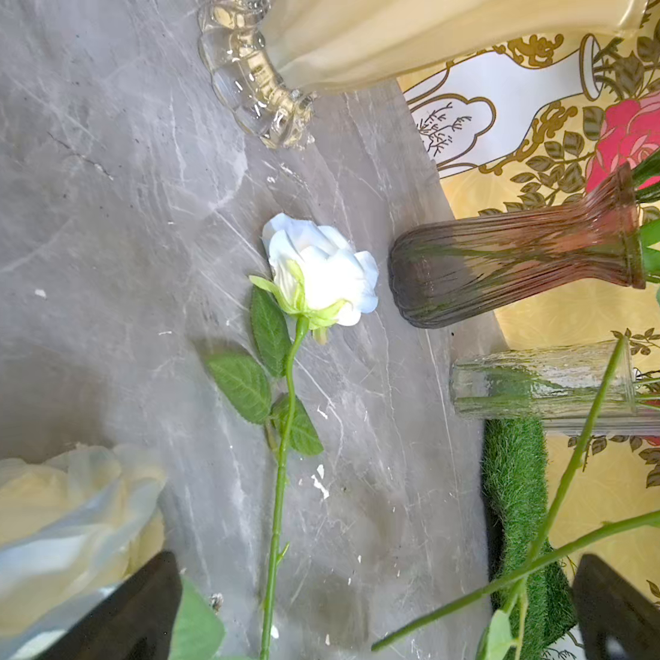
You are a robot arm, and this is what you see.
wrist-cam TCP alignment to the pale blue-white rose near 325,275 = left 2.7 centimetres, up 1.5 centimetres
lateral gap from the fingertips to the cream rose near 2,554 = left 9.7 centimetres
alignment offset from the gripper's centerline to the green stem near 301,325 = left 4.6 centimetres, down 2.0 centimetres
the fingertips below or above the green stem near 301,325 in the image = below
